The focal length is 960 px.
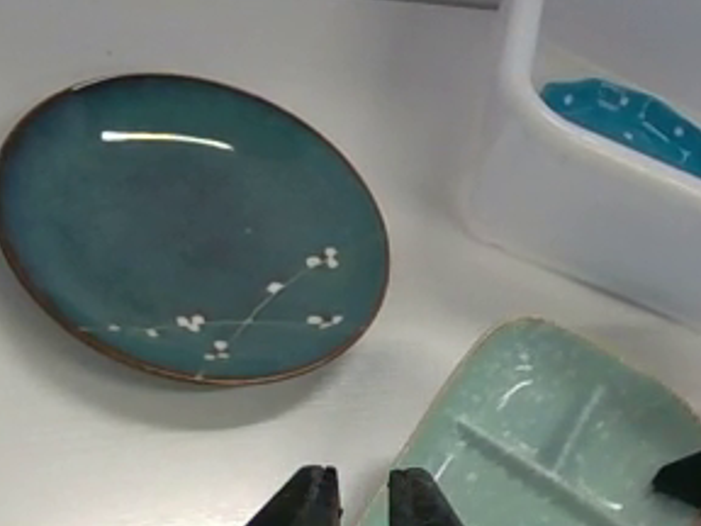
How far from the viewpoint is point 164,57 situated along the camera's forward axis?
62.6 cm

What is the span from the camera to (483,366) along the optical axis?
460mm

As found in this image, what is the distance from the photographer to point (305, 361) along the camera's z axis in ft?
1.608

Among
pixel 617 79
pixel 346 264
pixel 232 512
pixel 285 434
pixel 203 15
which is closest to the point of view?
pixel 232 512

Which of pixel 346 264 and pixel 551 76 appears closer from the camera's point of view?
pixel 346 264

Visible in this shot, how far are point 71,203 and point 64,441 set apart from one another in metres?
0.135

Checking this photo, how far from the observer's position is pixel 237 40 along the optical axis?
66.1cm

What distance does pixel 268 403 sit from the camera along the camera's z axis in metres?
0.490

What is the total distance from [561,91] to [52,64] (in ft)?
1.168

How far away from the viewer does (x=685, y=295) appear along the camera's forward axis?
1.998ft

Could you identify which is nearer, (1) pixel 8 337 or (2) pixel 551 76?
(1) pixel 8 337

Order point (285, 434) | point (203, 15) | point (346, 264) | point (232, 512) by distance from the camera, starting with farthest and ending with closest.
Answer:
point (203, 15), point (346, 264), point (285, 434), point (232, 512)

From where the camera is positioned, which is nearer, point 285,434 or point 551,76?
point 285,434

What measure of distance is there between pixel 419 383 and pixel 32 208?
8.81 inches

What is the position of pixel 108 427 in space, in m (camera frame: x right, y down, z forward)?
(-0.115, 0.078, 0.451)

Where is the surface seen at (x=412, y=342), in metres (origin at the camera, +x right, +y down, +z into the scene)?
(0.036, 0.046, 0.550)

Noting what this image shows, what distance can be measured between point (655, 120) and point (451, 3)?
187mm

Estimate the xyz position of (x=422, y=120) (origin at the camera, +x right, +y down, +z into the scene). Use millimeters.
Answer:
(51, -97, 679)

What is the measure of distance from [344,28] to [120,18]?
163 millimetres

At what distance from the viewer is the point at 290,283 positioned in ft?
1.747

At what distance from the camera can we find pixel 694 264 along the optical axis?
0.577 meters

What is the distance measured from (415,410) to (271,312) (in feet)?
0.311

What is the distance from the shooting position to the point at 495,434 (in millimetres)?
462
